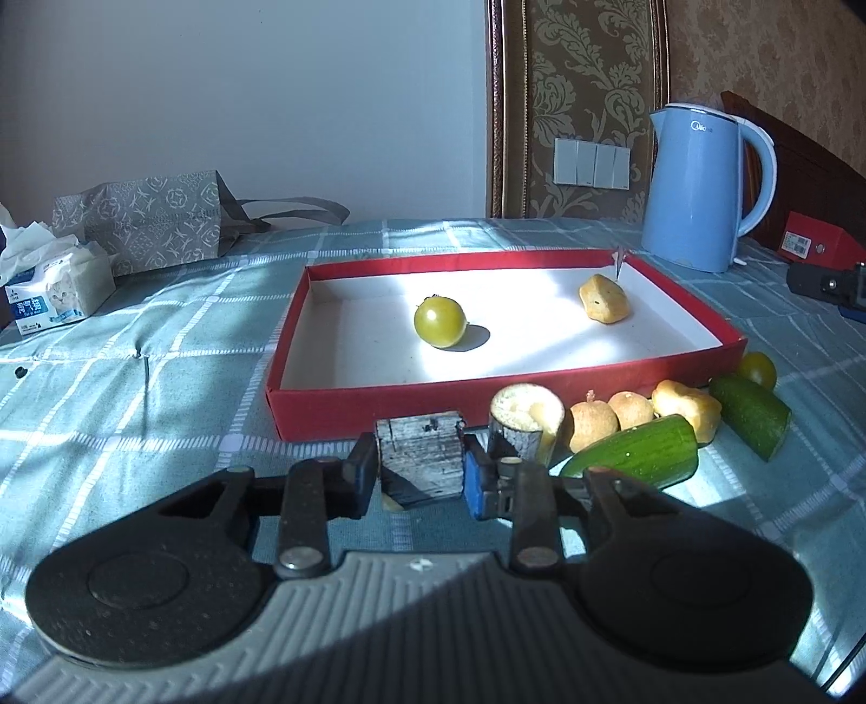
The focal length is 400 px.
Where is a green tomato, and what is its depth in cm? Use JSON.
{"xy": [440, 321], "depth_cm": 26.2}
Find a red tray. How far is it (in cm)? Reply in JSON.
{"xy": [378, 401], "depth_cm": 19.0}
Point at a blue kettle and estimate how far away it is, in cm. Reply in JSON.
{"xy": [698, 183], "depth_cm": 41.9}
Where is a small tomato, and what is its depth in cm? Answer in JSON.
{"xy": [758, 369], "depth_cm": 20.3}
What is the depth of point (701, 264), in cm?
45.3
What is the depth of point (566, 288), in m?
0.361
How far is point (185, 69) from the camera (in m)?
0.558
